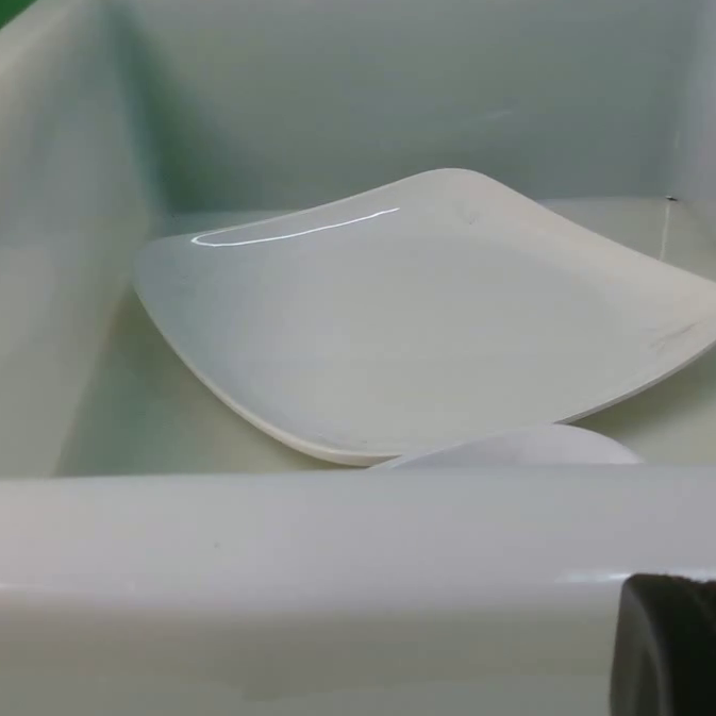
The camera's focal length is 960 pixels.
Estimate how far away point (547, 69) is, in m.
0.570
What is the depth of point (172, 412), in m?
0.425
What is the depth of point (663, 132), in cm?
59.0
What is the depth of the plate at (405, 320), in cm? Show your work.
Real size: about 24.2 cm
Opposite edges: (187, 365), (657, 261)
Apparent size = sqrt((657 - 187)^2 + (365 - 261)^2) = 481 px
Depth = focal length * real size / apparent size = 960 * 24.2 / 481 = 48.3 cm
